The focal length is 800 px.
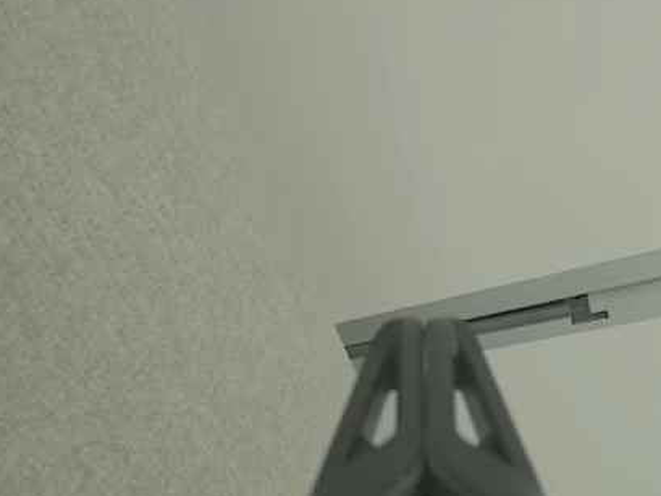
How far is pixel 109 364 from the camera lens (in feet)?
0.81

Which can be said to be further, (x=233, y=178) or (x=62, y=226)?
(x=233, y=178)

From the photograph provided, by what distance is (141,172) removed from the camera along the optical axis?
0.29 m

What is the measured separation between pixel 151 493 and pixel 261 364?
3.82 inches

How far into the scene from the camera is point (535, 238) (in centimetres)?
70.2

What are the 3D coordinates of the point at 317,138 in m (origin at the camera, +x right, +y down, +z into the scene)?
(-0.009, -0.096, 0.714)

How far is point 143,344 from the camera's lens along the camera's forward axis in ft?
0.87

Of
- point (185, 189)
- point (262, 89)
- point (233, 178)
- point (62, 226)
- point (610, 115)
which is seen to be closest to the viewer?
point (62, 226)

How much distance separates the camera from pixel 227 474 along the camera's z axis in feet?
0.94

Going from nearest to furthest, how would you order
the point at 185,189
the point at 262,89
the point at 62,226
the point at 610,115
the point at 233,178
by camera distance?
the point at 62,226 < the point at 185,189 < the point at 233,178 < the point at 610,115 < the point at 262,89

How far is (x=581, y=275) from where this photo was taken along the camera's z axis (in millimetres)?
706

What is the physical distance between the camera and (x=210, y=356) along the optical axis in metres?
0.30

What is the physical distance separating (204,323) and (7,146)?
98mm

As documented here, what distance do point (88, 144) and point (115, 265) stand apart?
0.04 m

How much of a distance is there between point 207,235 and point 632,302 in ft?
1.66

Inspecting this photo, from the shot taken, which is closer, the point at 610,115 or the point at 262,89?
the point at 610,115

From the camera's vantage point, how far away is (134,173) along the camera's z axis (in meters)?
0.29

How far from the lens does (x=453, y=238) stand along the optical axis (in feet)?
2.36

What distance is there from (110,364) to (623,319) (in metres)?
0.58

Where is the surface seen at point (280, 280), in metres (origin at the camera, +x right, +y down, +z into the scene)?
(-0.023, 0.016, 0.386)

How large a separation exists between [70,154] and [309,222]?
489mm

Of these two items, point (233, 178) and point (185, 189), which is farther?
point (233, 178)

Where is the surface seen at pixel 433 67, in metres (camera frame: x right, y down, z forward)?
(0.088, -0.151, 0.666)
